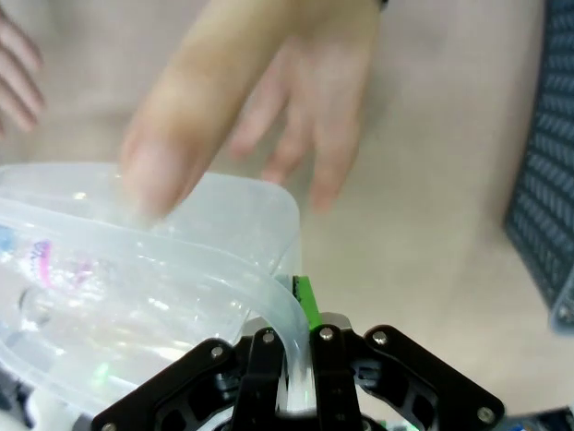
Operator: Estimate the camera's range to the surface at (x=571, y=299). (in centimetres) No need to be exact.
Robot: 16 cm.
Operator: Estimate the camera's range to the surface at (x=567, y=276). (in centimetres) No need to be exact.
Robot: 16 cm.
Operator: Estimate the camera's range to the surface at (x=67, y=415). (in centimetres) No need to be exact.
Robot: 51 cm.
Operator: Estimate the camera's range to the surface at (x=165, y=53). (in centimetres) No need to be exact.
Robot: 25 cm.
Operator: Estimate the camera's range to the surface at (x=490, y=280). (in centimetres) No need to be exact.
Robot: 29 cm.
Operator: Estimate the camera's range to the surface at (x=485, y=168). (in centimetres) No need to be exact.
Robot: 25 cm.
